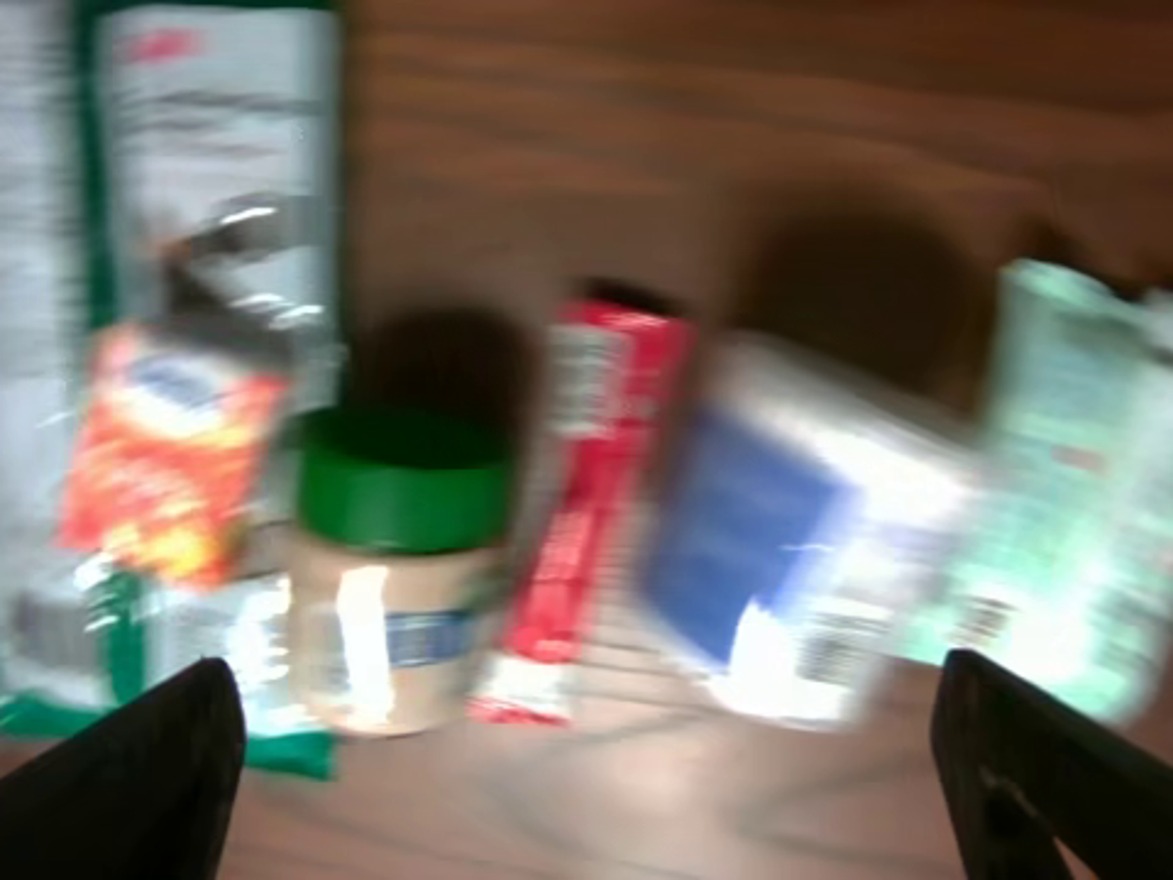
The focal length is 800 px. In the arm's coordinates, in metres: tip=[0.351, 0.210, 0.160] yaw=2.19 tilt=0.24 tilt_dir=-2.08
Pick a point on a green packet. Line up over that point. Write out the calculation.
Green packet: pixel (1159, 394)
Going straight down, the gripper lands at: (629, 441)
Gap right in the image ≈ 0.144 m
Gap up in the image ≈ 0.020 m
Image right, in the arm's axes = (cos(yaw), sin(yaw)) = (cos(2.19), sin(2.19)) = (-0.580, 0.814)
Image up, in the arm's axes = (-sin(yaw), cos(yaw)) = (-0.814, -0.580)
Move = gap right × image right + gap up × image up = 0.144 × (-0.580, 0.814) + 0.020 × (-0.814, -0.580) = (-0.100, 0.106) m
New position = tip + move = (0.351, 0.210) + (-0.100, 0.106) = (0.251, 0.316) m
Distance to move = √((-0.100)² + 0.106²) = 0.146 m
Lined up to begin with (within 0.02 m)? 0.146 ≥ 0.02, so no
